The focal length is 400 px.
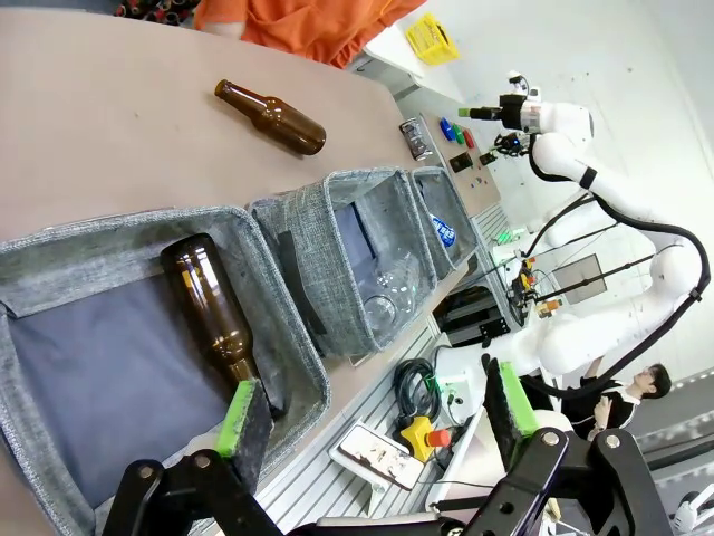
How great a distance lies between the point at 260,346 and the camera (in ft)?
1.376

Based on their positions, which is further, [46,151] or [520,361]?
[520,361]

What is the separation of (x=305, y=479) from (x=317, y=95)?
2.312 ft

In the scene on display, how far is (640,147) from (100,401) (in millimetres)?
3499

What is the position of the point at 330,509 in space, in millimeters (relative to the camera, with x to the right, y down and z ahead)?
(-45, 398, 604)

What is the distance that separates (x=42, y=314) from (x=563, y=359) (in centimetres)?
89.6

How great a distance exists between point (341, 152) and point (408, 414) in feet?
1.879

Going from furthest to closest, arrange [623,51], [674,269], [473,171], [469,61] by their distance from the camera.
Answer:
[469,61]
[623,51]
[473,171]
[674,269]

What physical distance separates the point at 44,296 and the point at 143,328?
100 millimetres

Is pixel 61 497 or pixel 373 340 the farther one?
pixel 373 340

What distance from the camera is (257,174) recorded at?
53.2cm

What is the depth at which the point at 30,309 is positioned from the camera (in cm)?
24.2

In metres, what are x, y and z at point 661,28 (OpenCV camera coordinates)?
(2.424, -1.958, 2.116)

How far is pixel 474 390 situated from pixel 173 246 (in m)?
0.847

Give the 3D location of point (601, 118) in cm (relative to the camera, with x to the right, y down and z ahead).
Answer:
(193.9, -122.8, 263.8)

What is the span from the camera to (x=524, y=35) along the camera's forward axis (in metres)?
2.746

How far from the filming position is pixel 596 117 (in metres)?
2.659

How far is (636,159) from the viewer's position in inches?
101.15

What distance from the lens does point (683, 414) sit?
7.666ft

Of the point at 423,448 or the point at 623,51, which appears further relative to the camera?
the point at 623,51

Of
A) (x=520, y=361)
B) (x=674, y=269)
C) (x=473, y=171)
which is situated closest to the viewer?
(x=674, y=269)

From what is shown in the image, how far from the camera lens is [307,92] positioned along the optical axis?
2.368 ft

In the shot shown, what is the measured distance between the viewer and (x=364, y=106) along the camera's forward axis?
0.923 m
